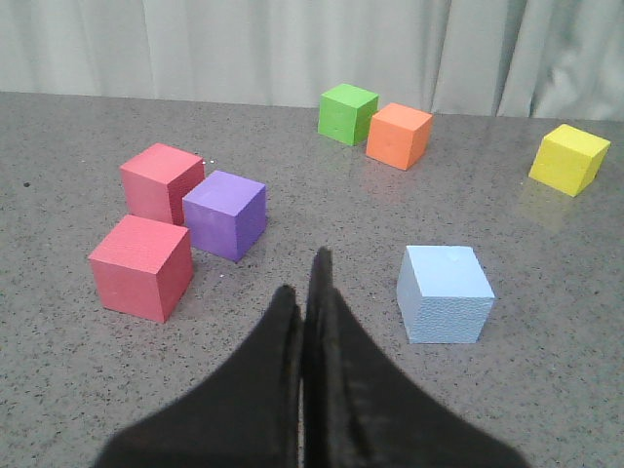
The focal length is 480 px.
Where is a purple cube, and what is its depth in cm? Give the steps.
Location: (226, 207)
Opposite edges: (210, 251), (237, 176)
Size in the image = √((237 - 210)² + (251 - 176)²) = 80 px
True size ≈ 8.1 cm
Depth = focal length × true size / size in the image = 480 × 8.1 / 80 = 48.6 cm
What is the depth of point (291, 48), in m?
0.726
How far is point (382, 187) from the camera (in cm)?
60.4
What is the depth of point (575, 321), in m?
0.446
